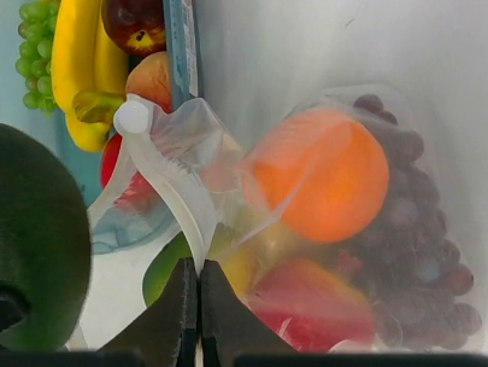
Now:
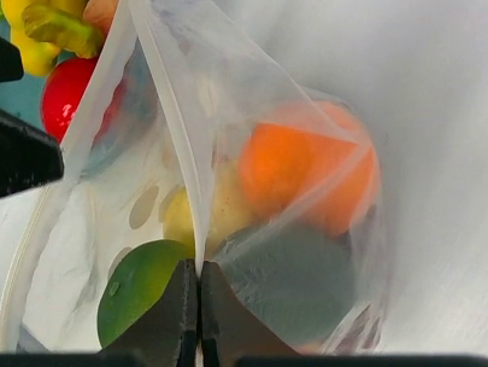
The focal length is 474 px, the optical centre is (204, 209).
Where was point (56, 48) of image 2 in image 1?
[106, 126]
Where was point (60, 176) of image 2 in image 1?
moved
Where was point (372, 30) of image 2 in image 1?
[401, 48]
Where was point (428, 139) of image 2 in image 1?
[480, 143]
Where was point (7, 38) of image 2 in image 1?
[64, 121]
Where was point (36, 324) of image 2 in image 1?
out of view
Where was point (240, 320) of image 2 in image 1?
on the gripper
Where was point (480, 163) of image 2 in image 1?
out of view
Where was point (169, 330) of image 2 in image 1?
on the gripper
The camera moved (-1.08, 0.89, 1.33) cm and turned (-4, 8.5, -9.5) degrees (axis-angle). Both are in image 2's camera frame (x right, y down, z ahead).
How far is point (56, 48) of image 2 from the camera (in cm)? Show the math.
Same point in image 1: (106, 126)
Lens distortion: small
Corrected for the turn = (106, 126) rotated by (4, -8.5, 9.5) degrees = (47, 65)
Shift in y = 65 - 48 = 17 px
Pixels from centre = 65 - 209 = -144 px
Depth = (focal length × move down - pixels from centre × move ahead) / shift = (474 × 0.89 - (-144) × 1.33) / 17 = (421.86 - (-191.52)) / 17 = 613.38 / 17 = 36.1 cm
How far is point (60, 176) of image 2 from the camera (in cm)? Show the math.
Same point in image 1: it moved, so can't triangulate
Estimated depth ≈ 14.1 cm
